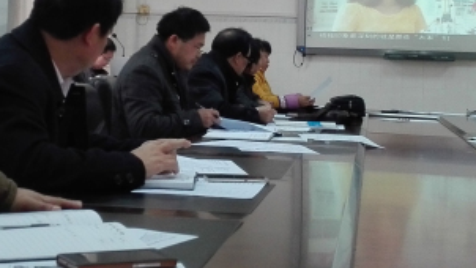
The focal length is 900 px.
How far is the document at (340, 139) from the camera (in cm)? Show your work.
Opposite edges: (297, 136), (378, 144)
True size: about 29.9 cm
Size in pixels = sqrt((378 - 297)^2 + (144 - 136)^2) = 81 px
Distance from the camera = focal length * true size / size in pixels = 900 * 29.9 / 81 = 332.2 cm
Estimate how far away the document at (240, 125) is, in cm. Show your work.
Opposite edges: (217, 122), (271, 130)
True size: about 21.3 cm
Size in pixels = sqrt((271 - 217)^2 + (130 - 122)^2) = 55 px
Distance from the camera = focal length * true size / size in pixels = 900 * 21.3 / 55 = 348.5 cm
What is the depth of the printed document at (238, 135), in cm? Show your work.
Opposite edges: (204, 134), (272, 136)
True size: about 25.1 cm
Size in pixels = sqrt((272 - 204)^2 + (136 - 134)^2) = 68 px
Distance from the camera = focal length * true size / size in pixels = 900 * 25.1 / 68 = 332.2 cm
